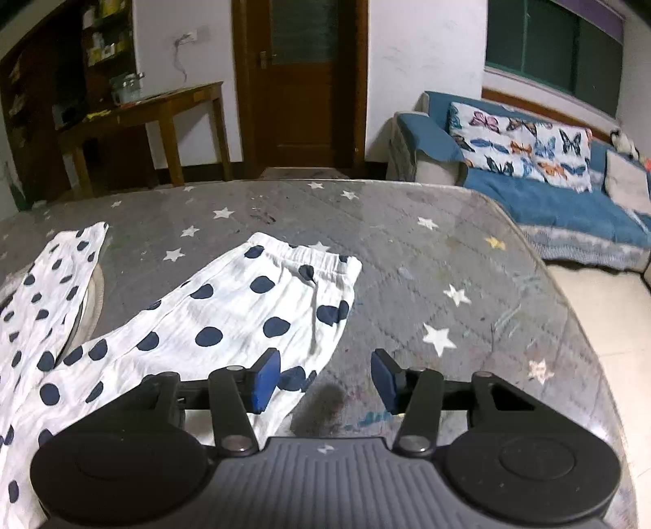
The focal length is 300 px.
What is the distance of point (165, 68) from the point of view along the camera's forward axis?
1532mm

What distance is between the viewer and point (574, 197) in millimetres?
1246

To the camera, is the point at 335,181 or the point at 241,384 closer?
the point at 241,384

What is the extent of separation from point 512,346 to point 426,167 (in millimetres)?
1070

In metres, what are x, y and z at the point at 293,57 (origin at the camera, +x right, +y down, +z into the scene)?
(-0.223, -1.579, 1.683)

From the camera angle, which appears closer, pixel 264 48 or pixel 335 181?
pixel 335 181

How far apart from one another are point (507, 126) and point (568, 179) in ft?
1.75

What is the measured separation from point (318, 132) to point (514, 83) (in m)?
1.67

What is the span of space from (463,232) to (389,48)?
5.881 feet

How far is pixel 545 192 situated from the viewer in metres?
1.23

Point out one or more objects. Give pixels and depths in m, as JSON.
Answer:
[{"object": "dark stain", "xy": [322, 411], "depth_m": 0.158}, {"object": "wooden side table", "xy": [163, 110], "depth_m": 1.101}, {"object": "blue sofa", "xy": [549, 204], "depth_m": 1.148}, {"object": "brown door", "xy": [301, 81], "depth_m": 1.791}]

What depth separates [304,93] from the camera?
1845 millimetres

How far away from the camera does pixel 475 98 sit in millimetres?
1534

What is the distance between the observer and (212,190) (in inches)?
15.37

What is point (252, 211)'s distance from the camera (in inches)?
13.27

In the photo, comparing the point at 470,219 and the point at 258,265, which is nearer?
the point at 258,265

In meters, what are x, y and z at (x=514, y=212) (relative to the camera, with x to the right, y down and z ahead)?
(0.841, -0.310, 1.129)

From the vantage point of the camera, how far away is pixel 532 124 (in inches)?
53.58
